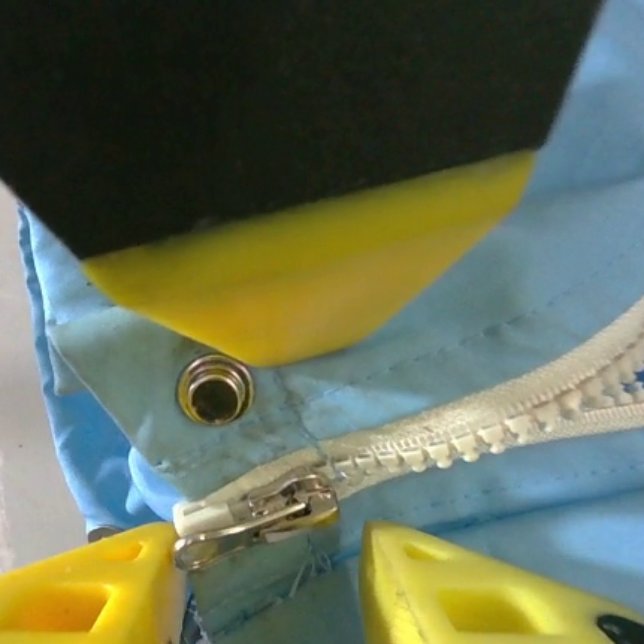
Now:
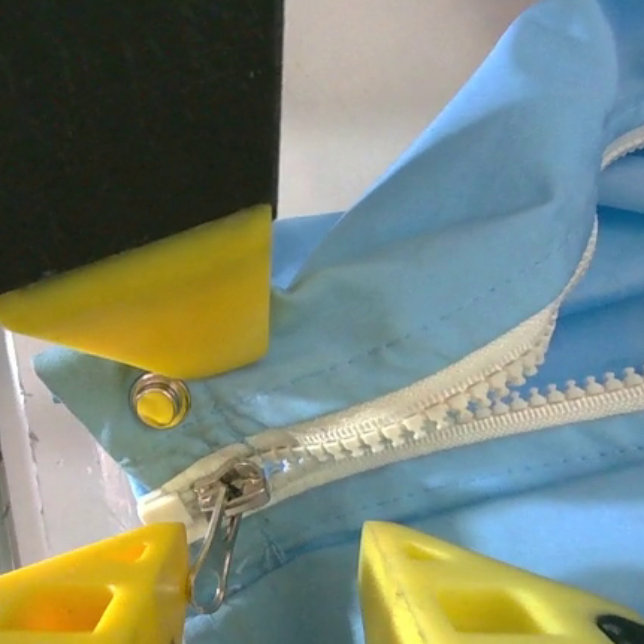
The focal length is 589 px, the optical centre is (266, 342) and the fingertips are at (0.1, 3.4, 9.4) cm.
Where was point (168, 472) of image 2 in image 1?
[216, 481]
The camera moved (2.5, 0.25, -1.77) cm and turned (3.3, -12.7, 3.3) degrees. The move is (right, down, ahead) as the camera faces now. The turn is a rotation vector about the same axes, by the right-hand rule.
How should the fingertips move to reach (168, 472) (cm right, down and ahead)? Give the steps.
Same point in image 1: (216, 481)
Lens distortion: small
Without the rotation = (216, 481) rotated by (-3.3, 12.7, -3.3) degrees = (357, 518)
Disparity in x = 357 - 168 = 189 px
Pixels from centre = 357 - 266 = 91 px
Depth = (focal length * move right - pixels from centre * move ahead) / disparity = (589 * 2.5 - 91 * (-1.77)) / 189 = (1472.5 - (-161.07)) / 189 = 1633.57 / 189 = 8.6 cm
Right of the camera = (x - centre x) * depth / focal length = (168 - 266) * 8.6 / 589 = -1.4 cm
Down from the camera = (y - centre y) * depth / focal length = (472 - 342) * 8.6 / 589 = 1.9 cm
From the fingertips = (right, down, depth) - fingertips = (-1.4, 1.9, 8.6) - (0.1, 3.4, 9.4) = (-1.5, -1.5, -0.8) cm
Would the fingertips close on that exact spot? maybe
